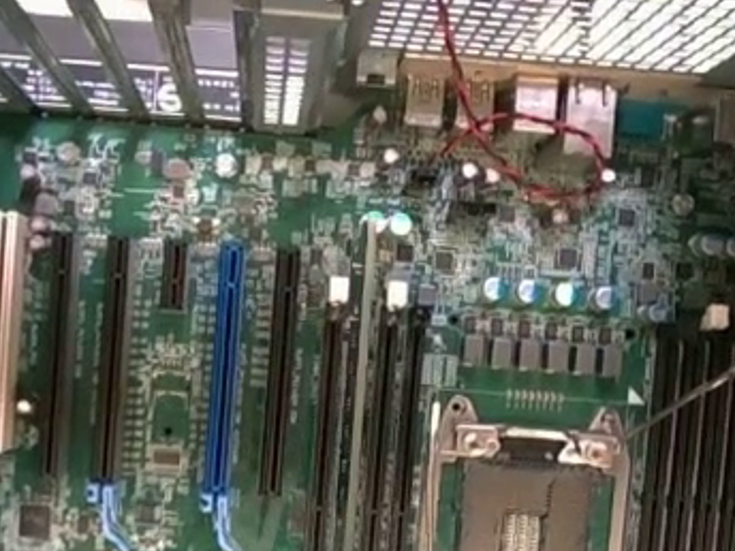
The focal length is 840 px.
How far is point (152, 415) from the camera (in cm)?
31.0
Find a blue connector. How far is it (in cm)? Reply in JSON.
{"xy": [214, 496], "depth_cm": 30.3}
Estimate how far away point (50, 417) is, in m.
0.30
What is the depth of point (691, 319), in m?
0.31
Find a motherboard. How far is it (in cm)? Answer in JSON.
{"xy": [238, 379], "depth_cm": 31.0}
